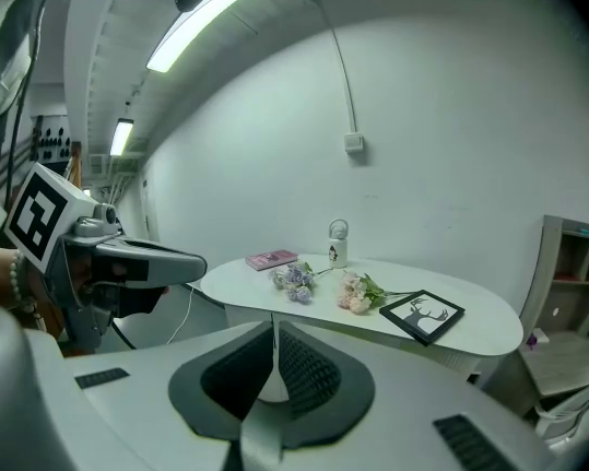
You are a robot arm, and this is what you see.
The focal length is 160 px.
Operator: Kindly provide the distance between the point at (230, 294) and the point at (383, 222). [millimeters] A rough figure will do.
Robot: 744 millimetres
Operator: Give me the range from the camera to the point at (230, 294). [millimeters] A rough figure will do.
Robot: 533 millimetres
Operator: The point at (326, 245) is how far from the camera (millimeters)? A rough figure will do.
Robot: 928 millimetres
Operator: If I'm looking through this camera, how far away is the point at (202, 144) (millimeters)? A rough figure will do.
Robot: 1367 millimetres
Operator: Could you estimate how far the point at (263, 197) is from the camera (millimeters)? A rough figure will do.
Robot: 1092 millimetres
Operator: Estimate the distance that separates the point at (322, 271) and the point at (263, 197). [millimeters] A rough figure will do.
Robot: 660 millimetres
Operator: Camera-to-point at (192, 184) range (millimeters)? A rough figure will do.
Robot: 1558 millimetres
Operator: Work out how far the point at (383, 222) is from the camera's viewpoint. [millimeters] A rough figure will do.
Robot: 760 millimetres
